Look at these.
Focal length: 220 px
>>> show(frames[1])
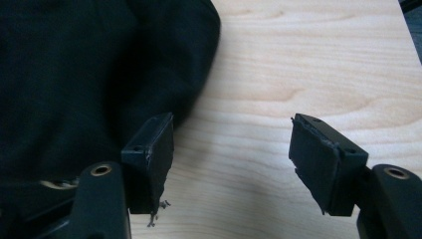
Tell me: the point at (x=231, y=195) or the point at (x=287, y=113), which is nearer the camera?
the point at (x=231, y=195)
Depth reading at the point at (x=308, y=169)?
approximately 3.4 inches
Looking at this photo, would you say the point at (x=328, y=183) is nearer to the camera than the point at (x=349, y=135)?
yes
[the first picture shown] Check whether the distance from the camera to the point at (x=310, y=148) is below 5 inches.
yes
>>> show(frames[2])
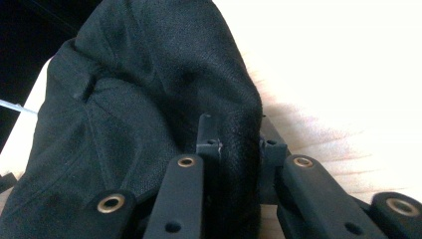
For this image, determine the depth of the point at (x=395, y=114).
approximately 5.0 inches
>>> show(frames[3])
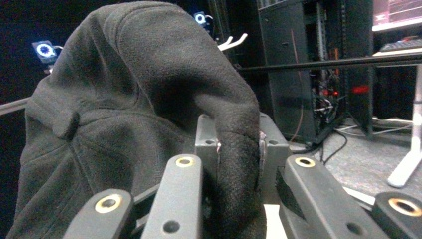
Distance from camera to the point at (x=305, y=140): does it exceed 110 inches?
no
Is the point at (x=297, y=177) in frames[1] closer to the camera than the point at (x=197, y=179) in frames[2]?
no
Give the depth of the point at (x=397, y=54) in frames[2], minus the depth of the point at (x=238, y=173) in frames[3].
2.4 inches
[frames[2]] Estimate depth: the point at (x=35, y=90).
approximately 22.3 inches
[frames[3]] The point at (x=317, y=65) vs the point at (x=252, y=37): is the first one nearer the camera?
yes
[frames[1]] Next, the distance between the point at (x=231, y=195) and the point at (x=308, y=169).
approximately 2.4 inches
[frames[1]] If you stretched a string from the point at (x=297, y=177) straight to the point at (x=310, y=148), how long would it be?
approximately 2.4 inches
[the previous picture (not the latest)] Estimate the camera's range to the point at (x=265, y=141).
approximately 3.2 inches
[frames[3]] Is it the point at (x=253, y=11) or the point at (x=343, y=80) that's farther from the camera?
the point at (x=343, y=80)
